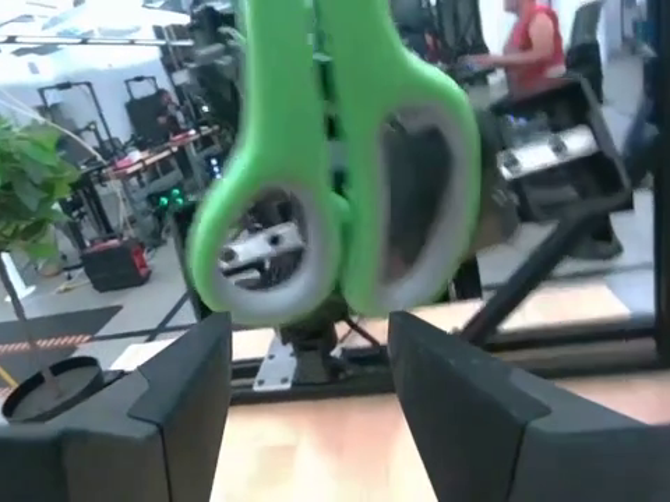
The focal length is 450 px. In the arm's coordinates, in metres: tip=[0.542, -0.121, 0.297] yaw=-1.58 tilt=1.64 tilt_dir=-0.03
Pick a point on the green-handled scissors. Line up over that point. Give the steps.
Green-handled scissors: at (384, 81)
Where the gripper would land: (313, 333)
Gap right in the image ≈ 0.028 m
Gap up in the image ≈ -0.001 m
Image right, in the arm's axes = (cos(yaw), sin(yaw)) = (cos(-1.58), sin(-1.58)) = (-0.009, -1.000)
Image up, in the arm's axes = (-sin(yaw), cos(yaw)) = (1.000, -0.009)
Move = gap right * image right + gap up * image up = 0.028 * (-0.009, -1.000) + (-0.001) * (1.000, -0.009) = (-0.001, -0.028) m
Target = tip + move = (0.542, -0.121) + (-0.001, -0.028) = (0.541, -0.149) m
Length of the move = sqrt((-0.001)^2 + (-0.028)^2) = 0.028 m
Lined up before the move (within 0.02 m)? 0.028 >= 0.02, so no
